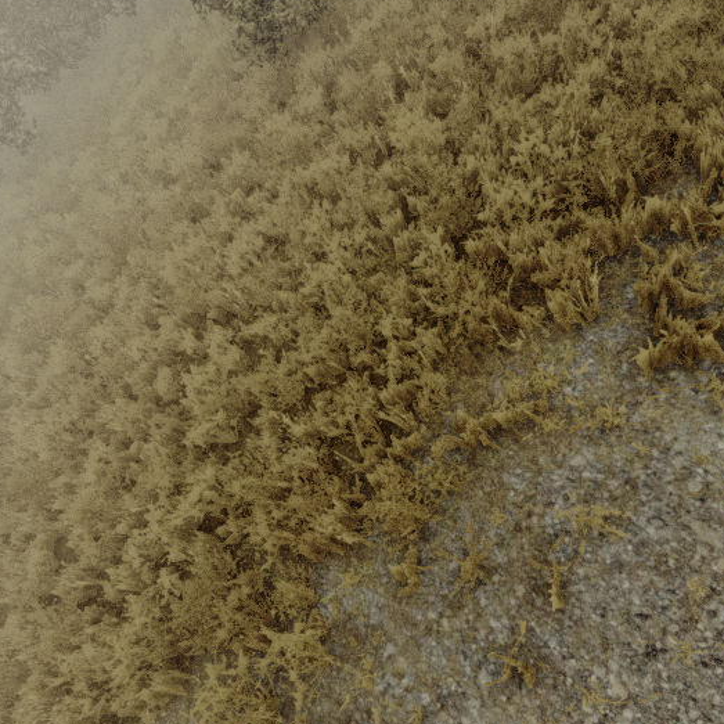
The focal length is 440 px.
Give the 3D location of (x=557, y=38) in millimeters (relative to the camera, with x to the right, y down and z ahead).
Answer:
(2151, -3561, 4886)

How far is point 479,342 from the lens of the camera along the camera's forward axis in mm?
4290

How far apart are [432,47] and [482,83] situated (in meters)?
1.32

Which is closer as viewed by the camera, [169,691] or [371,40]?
[169,691]

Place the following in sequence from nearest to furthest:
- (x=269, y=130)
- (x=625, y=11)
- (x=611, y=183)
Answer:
(x=611, y=183) → (x=625, y=11) → (x=269, y=130)

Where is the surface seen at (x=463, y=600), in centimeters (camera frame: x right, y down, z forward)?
(75, 176, 324)

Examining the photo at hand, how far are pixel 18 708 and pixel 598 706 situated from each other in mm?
5236

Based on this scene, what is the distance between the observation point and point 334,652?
3.49 metres

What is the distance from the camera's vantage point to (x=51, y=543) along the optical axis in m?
5.74

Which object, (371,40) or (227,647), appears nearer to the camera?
(227,647)

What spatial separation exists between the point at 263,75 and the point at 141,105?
414cm

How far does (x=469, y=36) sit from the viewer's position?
596 centimetres

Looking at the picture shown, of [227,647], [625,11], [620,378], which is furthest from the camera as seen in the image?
[625,11]

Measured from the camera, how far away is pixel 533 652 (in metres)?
2.92

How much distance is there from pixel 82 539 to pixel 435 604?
4456 mm

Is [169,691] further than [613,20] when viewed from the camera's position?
No

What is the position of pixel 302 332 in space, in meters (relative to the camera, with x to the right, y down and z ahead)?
(-0.69, -0.34, 5.16)

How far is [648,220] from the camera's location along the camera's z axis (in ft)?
12.5

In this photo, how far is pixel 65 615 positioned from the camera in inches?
189

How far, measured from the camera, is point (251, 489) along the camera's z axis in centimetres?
414

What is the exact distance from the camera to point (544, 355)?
3.82 m

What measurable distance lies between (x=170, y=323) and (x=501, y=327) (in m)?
4.39

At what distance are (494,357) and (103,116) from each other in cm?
1141
